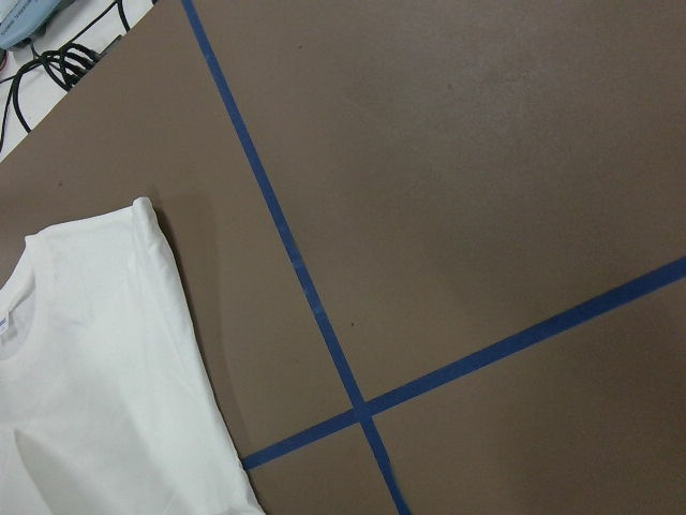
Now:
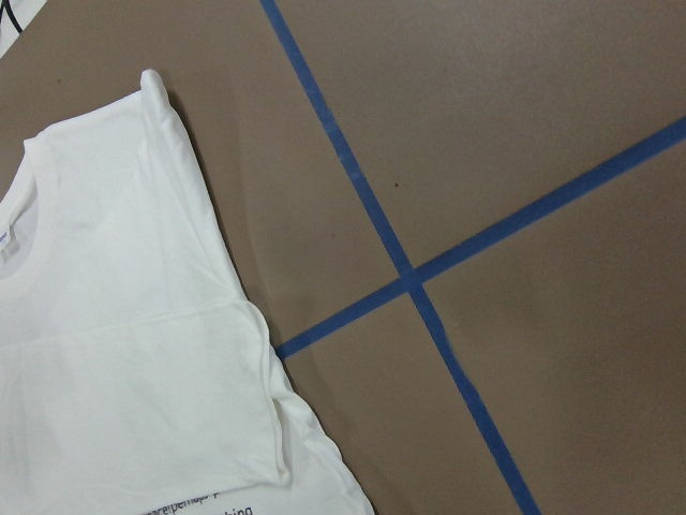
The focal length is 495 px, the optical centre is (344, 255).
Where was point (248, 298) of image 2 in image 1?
[220, 412]
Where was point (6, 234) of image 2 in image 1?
[5, 320]
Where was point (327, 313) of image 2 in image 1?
[289, 433]
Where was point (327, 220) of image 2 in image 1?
[292, 347]
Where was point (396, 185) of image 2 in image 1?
[352, 324]
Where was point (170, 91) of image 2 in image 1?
[159, 210]
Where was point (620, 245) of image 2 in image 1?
[538, 404]
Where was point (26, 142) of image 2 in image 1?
[27, 238]
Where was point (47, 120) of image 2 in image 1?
[47, 219]
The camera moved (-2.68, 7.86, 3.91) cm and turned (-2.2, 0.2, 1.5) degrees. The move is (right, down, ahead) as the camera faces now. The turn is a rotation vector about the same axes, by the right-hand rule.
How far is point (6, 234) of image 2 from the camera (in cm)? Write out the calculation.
Match in image 1: (5, 320)
Lens distortion: small
Corrected for the turn = (5, 320) rotated by (2.2, -0.2, -1.5) degrees = (6, 310)
Disparity in y = 310 - 234 = 76 px
Pixels from centre = 310 - 255 = 55 px
Depth = (focal length × move down - pixels from centre × move ahead) / disparity = (495 × 7.86 - 55 × 3.91) / 76 = (3890.7 - 215.05) / 76 = 3675.65 / 76 = 48.4 cm
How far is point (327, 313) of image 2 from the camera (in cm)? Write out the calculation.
Match in image 1: (289, 433)
Lens distortion: small
Corrected for the turn = (289, 433) rotated by (2.2, -0.2, -1.5) degrees = (292, 413)
Disparity in y = 413 - 313 = 100 px
Pixels from centre = 413 - 255 = 158 px
Depth = (focal length × move down - pixels from centre × move ahead) / disparity = (495 × 7.86 - 158 × 3.91) / 100 = (3890.7 - 617.78) / 100 = 3272.92 / 100 = 32.7 cm
